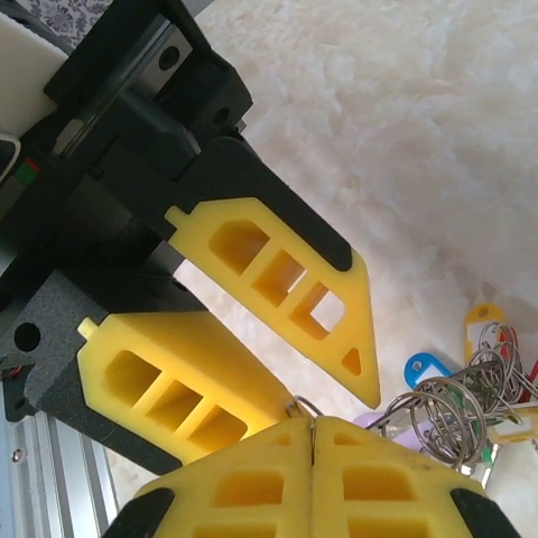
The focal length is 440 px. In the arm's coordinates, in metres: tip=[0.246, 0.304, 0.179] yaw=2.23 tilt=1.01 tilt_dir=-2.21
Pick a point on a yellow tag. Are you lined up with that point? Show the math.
Yellow tag: pixel (489, 325)
Where the gripper would land if it went straight down: (442, 484)
Gap right in the picture ≈ 0.039 m
Gap up in the picture ≈ 0.080 m
Picture right, in the arm's axes = (cos(yaw), sin(yaw)) = (cos(2.23), sin(2.23)) = (-0.612, 0.790)
Picture up, in the arm's axes = (-sin(yaw), cos(yaw)) = (-0.790, -0.612)
Move = gap right × picture right + gap up × picture up = 0.039 × (-0.612, 0.790) + 0.080 × (-0.790, -0.612) = (-0.087, -0.018) m
New position = tip + move = (0.246, 0.304) + (-0.087, -0.018) = (0.159, 0.286) m
Distance to move = √((-0.087)² + (-0.018)²) = 0.089 m
Lined up (within 0.02 m)? 0.089 ≥ 0.02, so no
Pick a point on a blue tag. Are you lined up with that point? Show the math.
Blue tag: pixel (424, 368)
Where the gripper would land if it went straight down: (442, 484)
Gap right in the picture ≈ 0.000 m
Gap up in the picture ≈ 0.060 m
Picture right, in the arm's axes = (cos(yaw), sin(yaw)) = (cos(2.23), sin(2.23)) = (-0.612, 0.790)
Picture up, in the arm's axes = (-sin(yaw), cos(yaw)) = (-0.790, -0.612)
Move = gap right × picture right + gap up × picture up = 0.000 × (-0.612, 0.790) + 0.060 × (-0.790, -0.612) = (-0.047, -0.037) m
New position = tip + move = (0.246, 0.304) + (-0.047, -0.037) = (0.199, 0.267) m
Distance to move = √((-0.047)² + (-0.037)²) = 0.060 m
Lined up (within 0.02 m)? 0.060 ≥ 0.02, so no
